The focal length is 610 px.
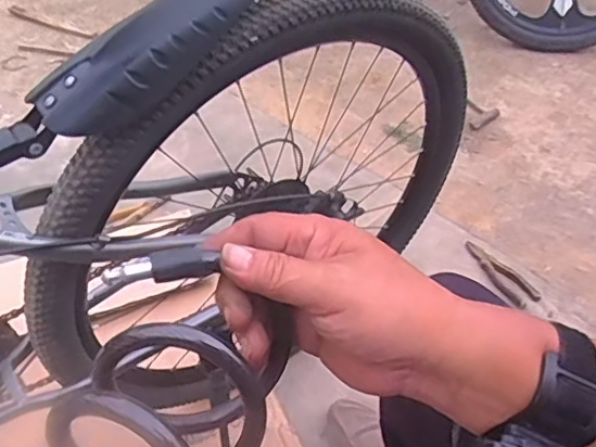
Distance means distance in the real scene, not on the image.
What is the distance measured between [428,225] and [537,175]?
0.28 meters

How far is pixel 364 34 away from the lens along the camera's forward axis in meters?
0.63

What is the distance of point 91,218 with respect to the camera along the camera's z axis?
21.40 inches

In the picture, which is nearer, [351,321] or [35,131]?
[351,321]

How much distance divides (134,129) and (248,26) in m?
0.14

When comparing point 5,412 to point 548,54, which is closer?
point 5,412

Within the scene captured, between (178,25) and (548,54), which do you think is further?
(548,54)

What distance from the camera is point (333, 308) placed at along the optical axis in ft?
0.98

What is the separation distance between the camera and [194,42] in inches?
19.67

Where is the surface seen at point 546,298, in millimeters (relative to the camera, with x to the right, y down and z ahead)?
(434, 131, 1111)

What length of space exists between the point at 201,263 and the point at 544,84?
1.41 meters

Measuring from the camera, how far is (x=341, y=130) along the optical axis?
4.770 feet

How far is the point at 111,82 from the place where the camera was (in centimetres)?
47.5

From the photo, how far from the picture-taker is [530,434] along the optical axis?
1.042 feet

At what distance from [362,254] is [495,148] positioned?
117.6cm

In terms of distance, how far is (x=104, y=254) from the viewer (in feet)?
1.81

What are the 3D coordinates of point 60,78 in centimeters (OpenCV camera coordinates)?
(-19.7, -12.0, 49.3)

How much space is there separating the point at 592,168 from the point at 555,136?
0.12 metres

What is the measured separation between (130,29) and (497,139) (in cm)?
109.4

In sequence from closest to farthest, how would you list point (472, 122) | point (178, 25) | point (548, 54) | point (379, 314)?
point (379, 314) → point (178, 25) → point (472, 122) → point (548, 54)

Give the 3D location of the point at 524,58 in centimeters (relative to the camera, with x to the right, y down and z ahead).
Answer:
(57.5, -42.3, 158.2)

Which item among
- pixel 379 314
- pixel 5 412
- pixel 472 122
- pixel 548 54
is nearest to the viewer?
pixel 379 314

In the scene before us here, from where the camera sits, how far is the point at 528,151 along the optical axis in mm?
1358
